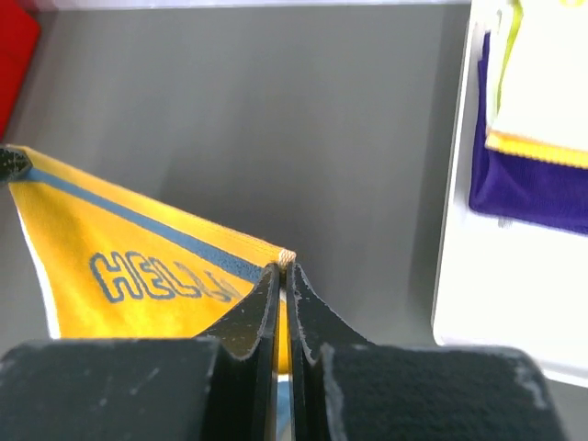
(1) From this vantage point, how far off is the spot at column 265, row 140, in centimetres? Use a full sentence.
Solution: The z-distance from the camera to the spot at column 265, row 140 is 34 centimetres.
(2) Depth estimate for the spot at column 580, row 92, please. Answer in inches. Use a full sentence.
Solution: In camera coordinates, the spot at column 580, row 92 has a depth of 8 inches.
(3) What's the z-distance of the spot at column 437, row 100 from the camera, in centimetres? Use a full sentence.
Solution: From the lens, the spot at column 437, row 100 is about 31 centimetres away.
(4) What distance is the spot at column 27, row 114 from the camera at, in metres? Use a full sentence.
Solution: The distance between the lens and the spot at column 27, row 114 is 0.41 metres.
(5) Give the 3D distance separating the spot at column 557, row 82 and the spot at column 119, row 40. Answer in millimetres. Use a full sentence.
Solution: In the real scene, the spot at column 557, row 82 and the spot at column 119, row 40 are separated by 421 millimetres, point to point.
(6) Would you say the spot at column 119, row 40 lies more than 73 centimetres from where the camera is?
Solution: No
